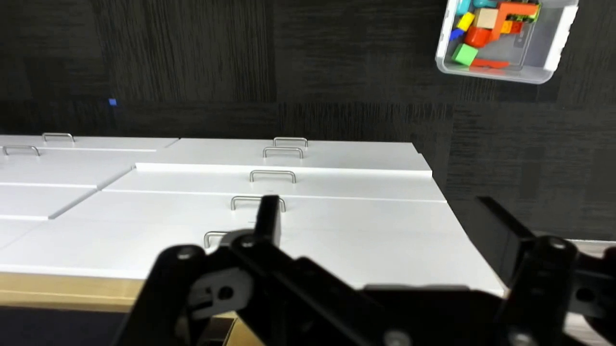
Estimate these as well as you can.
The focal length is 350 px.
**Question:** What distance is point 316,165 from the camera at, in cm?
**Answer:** Around 92.3 cm

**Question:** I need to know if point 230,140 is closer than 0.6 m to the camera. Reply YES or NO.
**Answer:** NO

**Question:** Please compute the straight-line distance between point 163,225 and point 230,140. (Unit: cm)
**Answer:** Around 55.3 cm

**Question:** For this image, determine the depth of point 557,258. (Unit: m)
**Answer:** Around 0.107 m

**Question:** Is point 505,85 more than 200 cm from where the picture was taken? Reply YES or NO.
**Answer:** NO

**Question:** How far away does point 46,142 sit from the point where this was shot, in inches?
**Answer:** Around 46.2 in

